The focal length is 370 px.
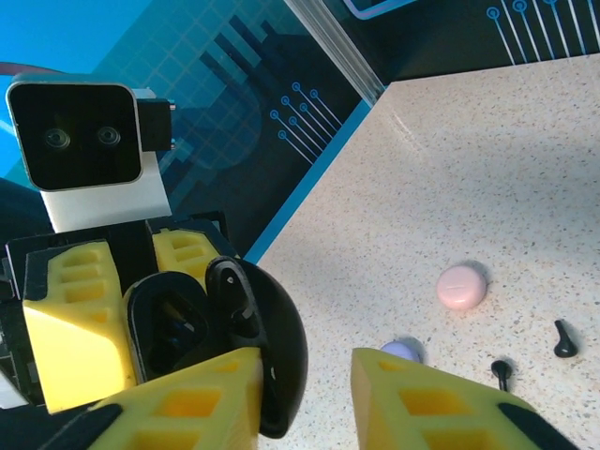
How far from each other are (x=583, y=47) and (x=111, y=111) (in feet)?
1.817

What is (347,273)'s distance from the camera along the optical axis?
1.719ft

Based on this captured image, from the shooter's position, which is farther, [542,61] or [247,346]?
[542,61]

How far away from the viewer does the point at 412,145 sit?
589 mm

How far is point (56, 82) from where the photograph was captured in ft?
0.428

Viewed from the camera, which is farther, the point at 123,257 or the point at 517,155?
the point at 517,155

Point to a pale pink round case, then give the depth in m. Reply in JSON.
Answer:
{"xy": [461, 287], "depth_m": 0.369}

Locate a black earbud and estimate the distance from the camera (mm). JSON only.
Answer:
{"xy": [502, 372], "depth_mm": 311}

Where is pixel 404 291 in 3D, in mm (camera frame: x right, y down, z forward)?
(124, 75, 440)

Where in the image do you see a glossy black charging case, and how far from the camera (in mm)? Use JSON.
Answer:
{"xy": [272, 347], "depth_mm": 87}

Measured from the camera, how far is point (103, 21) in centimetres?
57.2

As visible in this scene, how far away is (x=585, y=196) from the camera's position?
35.6cm

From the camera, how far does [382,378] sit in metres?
0.072

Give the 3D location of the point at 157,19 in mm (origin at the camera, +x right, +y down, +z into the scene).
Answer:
(-240, -349, 605)

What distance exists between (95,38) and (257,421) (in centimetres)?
67.6

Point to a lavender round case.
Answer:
(400,351)

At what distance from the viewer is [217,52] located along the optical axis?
661 millimetres

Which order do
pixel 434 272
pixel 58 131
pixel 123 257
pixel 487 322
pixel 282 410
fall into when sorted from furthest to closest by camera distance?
pixel 434 272, pixel 487 322, pixel 123 257, pixel 58 131, pixel 282 410

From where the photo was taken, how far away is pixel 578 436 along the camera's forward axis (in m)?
0.263

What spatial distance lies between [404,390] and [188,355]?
0.184 feet

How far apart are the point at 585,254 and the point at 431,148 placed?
0.898 ft
